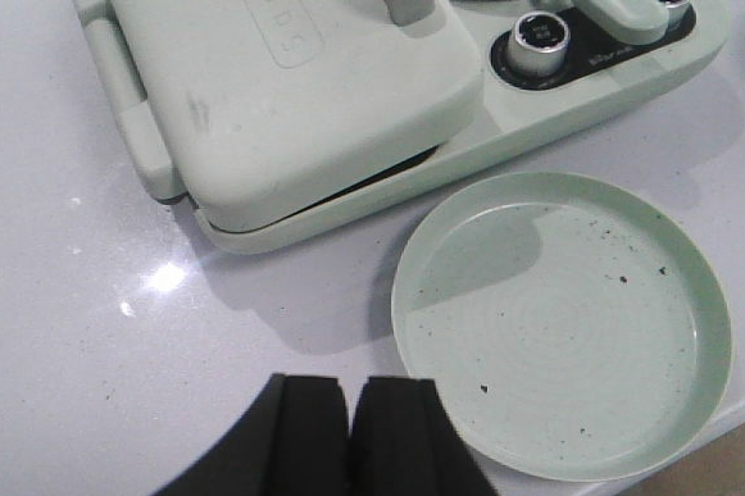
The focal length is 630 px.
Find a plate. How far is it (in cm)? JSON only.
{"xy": [562, 313], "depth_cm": 36.9}
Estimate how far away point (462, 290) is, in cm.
37.7
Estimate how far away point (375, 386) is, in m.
0.109
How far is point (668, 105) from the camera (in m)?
0.436
